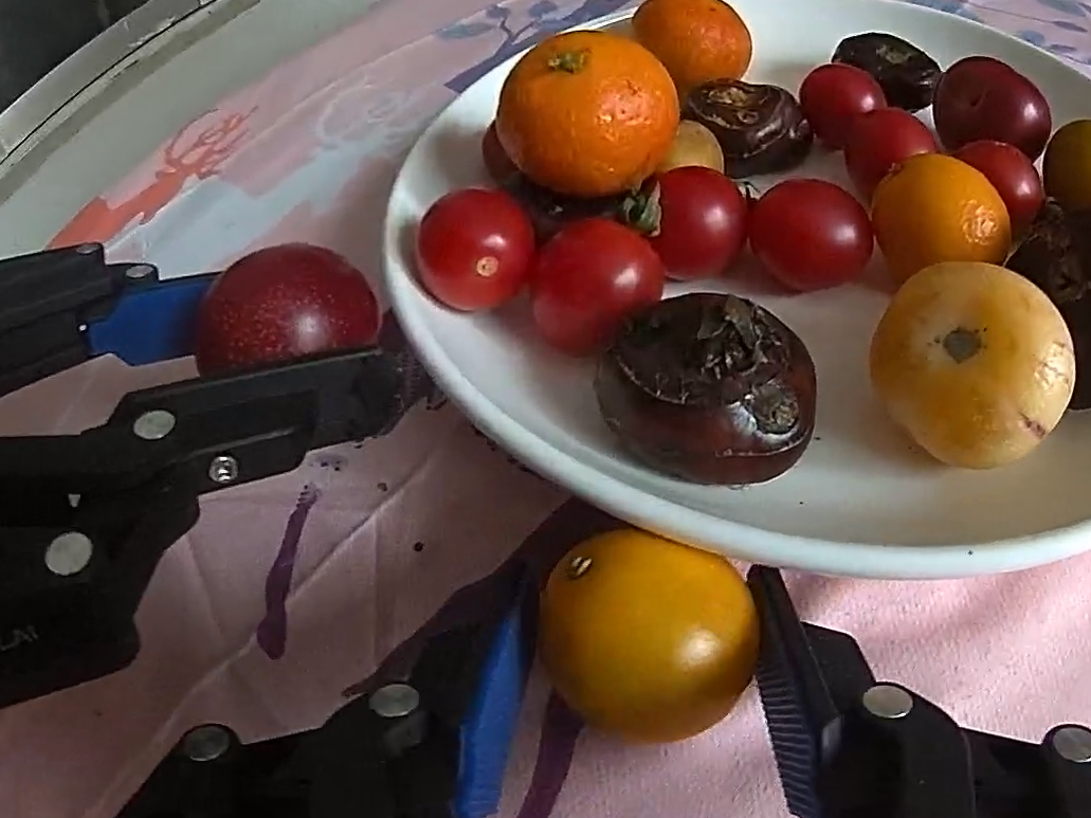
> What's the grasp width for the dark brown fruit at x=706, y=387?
4.4 cm
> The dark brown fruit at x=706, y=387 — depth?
11.8 cm
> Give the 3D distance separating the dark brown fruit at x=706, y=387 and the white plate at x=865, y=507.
4.0 cm
